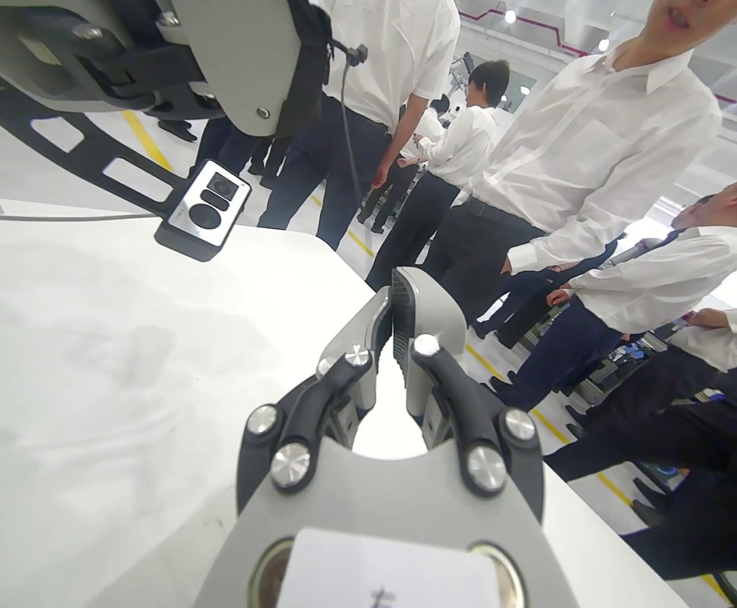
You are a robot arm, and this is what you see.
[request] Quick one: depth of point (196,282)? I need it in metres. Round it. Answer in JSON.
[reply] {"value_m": 0.37}
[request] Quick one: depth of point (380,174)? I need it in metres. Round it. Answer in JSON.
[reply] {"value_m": 1.22}
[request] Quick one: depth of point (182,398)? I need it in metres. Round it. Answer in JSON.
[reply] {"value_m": 0.25}
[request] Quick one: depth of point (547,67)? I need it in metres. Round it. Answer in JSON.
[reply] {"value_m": 4.65}
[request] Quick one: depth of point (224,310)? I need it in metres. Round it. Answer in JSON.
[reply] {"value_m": 0.36}
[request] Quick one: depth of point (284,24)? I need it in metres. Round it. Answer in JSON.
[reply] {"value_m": 0.10}
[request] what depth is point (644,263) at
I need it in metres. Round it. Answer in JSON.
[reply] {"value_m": 1.12}
